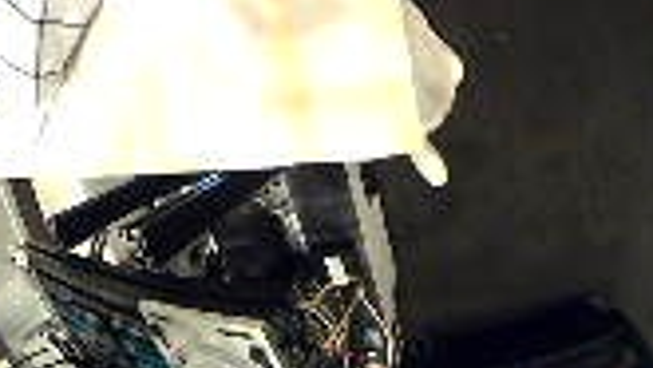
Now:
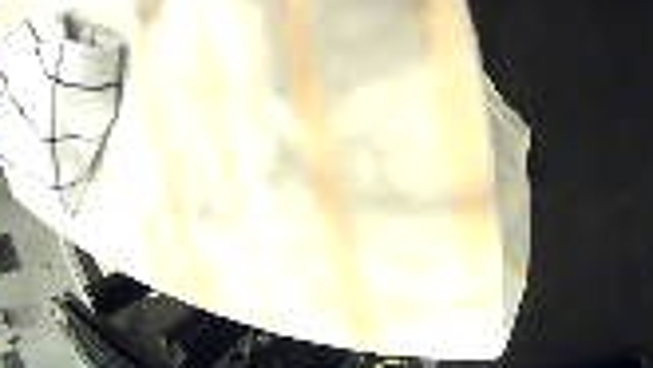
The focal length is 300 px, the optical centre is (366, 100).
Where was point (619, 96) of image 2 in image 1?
[549, 45]
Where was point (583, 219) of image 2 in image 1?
[520, 158]
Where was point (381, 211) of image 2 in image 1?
[314, 18]
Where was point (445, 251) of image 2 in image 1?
[360, 43]
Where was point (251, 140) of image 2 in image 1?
out of view
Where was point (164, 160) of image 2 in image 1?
[141, 27]
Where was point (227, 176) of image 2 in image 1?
[197, 21]
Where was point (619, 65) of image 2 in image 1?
[549, 17]
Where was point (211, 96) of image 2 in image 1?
out of view
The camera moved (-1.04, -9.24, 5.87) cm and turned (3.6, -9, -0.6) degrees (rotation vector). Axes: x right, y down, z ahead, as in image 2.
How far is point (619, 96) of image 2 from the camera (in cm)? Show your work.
In image 1: (549, 45)
Lens distortion: too large to triangulate
Depth by eye ≈ 60.4 cm
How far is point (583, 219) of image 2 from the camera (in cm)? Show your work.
In image 1: (520, 158)
Lens distortion: too large to triangulate
Depth by eye ≈ 63.6 cm
